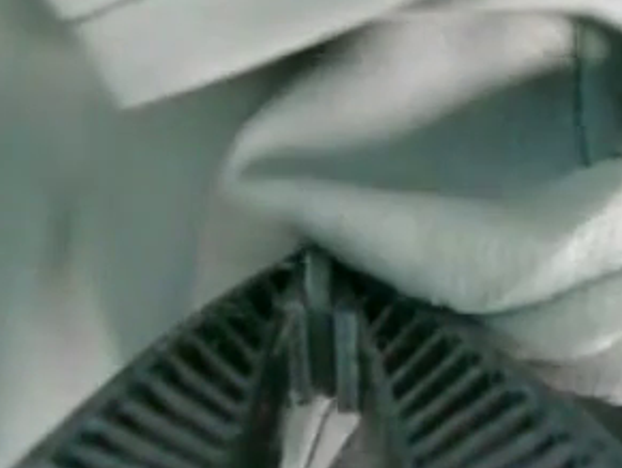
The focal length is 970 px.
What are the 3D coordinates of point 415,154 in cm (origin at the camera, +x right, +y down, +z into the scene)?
(1.4, -1.1, 13.1)

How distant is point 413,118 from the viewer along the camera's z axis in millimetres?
130

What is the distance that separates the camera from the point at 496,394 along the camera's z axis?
100mm

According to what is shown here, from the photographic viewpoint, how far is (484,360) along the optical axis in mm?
104

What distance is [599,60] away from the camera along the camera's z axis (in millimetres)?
127

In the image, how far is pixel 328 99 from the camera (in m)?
0.129

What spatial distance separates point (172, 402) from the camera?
4.00 inches

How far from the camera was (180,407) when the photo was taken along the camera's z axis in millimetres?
101

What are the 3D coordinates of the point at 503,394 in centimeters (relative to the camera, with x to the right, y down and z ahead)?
(2.0, 1.6, 9.9)

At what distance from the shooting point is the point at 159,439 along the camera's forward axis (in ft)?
0.319

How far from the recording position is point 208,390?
0.103m

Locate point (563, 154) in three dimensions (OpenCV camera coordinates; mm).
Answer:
(35, -11, 131)
